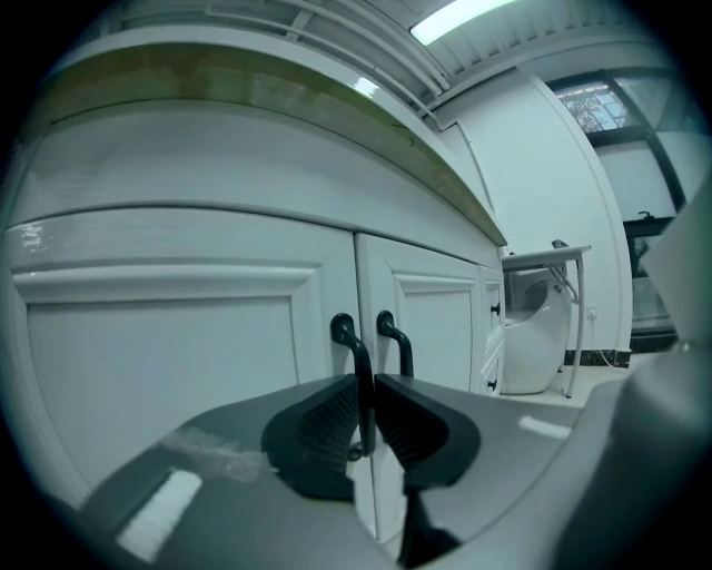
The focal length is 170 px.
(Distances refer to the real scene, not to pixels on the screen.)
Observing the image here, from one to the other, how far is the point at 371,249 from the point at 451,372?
19.8 cm

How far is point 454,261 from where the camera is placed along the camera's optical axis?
0.639 ft

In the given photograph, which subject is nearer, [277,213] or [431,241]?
[277,213]

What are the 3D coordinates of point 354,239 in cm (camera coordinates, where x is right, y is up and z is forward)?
(-0.3, 3.3, 11.6)

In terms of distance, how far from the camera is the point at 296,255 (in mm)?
86

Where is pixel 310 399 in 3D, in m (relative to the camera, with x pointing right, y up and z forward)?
(-0.022, -0.052, 0.068)

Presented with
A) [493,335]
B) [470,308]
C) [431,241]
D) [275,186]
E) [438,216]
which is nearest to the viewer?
[275,186]

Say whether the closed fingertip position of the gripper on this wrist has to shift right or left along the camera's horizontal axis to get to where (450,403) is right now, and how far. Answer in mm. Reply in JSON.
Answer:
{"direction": "right", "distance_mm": 33}

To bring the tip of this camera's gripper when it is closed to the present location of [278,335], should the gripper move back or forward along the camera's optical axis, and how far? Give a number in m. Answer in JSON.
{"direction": "back", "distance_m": 0.029}

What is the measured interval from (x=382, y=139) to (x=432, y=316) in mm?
175

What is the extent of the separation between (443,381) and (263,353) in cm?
21.0

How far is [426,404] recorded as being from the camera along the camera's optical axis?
6.1 cm

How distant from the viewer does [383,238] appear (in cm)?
13.6

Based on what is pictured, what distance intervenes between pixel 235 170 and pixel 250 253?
47 mm

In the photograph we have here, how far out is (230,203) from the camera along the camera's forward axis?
6.6 cm

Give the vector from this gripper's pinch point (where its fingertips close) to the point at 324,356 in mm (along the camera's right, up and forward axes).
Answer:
(-31, 5, 0)

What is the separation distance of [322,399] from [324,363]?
0.041 metres

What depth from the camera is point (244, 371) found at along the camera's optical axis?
0.068 metres

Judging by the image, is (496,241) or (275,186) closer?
(275,186)

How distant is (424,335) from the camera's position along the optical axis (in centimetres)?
15.7

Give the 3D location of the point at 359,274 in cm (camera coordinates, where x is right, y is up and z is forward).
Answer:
(0.1, 0.9, 12.6)

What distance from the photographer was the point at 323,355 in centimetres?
10.9

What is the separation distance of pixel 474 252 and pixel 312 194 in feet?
0.950

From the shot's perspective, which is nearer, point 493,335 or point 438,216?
point 438,216

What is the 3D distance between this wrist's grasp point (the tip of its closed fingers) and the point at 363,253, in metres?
0.080

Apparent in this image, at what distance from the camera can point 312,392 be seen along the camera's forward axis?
75mm

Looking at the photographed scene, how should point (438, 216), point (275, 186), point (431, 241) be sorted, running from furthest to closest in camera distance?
point (438, 216) > point (431, 241) > point (275, 186)
